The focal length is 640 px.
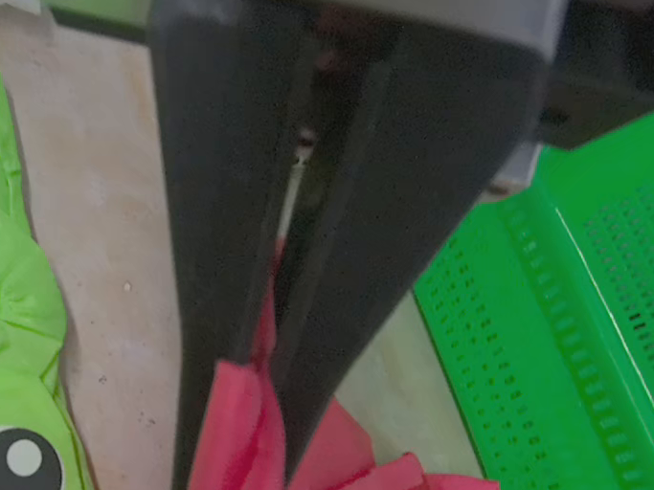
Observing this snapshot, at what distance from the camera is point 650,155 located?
0.506 m

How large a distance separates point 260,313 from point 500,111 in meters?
0.038

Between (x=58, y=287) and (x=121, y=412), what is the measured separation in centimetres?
5.4

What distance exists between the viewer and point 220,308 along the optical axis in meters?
0.092

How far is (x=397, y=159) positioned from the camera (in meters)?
0.091

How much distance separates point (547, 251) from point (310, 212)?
0.795 feet

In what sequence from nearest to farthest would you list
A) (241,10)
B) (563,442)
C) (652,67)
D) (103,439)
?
(241,10) < (652,67) < (103,439) < (563,442)

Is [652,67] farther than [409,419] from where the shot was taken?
No

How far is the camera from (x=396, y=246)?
0.095m

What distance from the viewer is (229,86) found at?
86 mm

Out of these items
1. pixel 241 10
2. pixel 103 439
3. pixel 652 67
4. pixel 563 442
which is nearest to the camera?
pixel 241 10

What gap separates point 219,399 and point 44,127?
230 mm

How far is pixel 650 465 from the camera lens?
278 mm

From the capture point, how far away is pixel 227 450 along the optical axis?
0.288 ft

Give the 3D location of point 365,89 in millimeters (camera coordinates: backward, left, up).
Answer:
(-90, -4, 18)

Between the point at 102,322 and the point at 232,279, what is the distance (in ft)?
0.583

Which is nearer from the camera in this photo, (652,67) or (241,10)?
(241,10)

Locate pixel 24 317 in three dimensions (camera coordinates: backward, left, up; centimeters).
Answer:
(-20.6, 10.4, -2.2)

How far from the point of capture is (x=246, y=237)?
0.298 ft

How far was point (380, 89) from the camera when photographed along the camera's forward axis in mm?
89

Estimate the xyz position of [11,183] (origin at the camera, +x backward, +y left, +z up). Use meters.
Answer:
(-0.238, 0.123, 0.023)

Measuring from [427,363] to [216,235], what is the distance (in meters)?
0.286

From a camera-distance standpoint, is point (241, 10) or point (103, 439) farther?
point (103, 439)
